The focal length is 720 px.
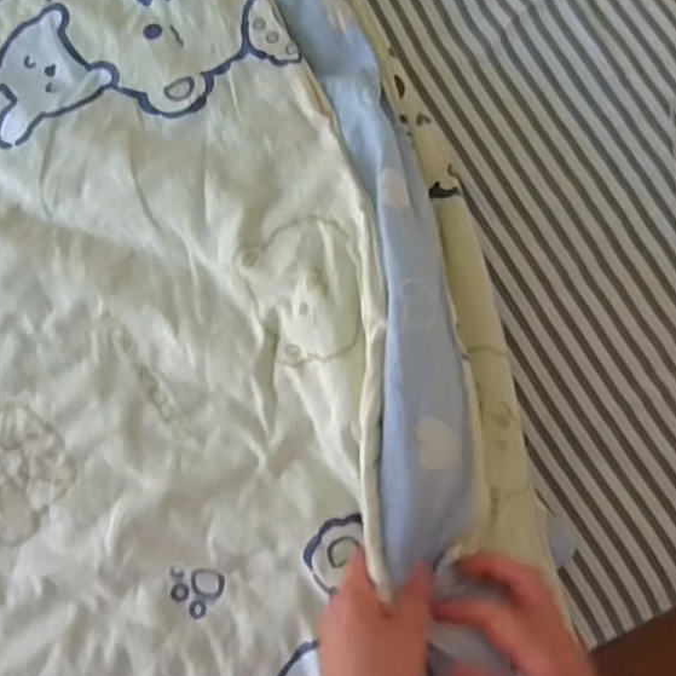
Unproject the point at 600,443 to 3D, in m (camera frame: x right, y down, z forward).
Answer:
(0.226, 0.086, 0.638)

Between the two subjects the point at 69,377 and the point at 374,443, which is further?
the point at 69,377

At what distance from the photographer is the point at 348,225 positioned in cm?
56.0

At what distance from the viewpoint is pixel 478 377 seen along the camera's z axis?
1.851 ft

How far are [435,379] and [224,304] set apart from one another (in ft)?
0.64

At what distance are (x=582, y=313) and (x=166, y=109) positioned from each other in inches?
15.93

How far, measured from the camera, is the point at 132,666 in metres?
0.60

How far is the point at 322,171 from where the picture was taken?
22.44 inches

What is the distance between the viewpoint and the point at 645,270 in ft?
2.06

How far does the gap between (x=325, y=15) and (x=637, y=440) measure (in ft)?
1.49

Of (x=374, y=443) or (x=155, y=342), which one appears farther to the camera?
(x=155, y=342)

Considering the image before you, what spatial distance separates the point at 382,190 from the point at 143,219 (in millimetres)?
207

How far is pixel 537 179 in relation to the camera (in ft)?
2.08

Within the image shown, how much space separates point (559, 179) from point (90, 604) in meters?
0.54

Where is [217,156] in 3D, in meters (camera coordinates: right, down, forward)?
(-0.102, -0.157, 0.593)

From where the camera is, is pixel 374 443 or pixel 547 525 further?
pixel 547 525

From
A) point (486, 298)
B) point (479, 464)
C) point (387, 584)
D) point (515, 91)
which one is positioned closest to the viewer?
point (387, 584)

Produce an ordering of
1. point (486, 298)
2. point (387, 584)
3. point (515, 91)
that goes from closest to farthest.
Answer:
point (387, 584)
point (486, 298)
point (515, 91)

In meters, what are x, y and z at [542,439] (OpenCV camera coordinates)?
(0.177, 0.084, 0.640)

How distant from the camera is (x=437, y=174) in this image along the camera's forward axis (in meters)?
0.58

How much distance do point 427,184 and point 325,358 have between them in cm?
16.6

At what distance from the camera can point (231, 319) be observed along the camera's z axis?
591mm

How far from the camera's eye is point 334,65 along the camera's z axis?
23.58 inches
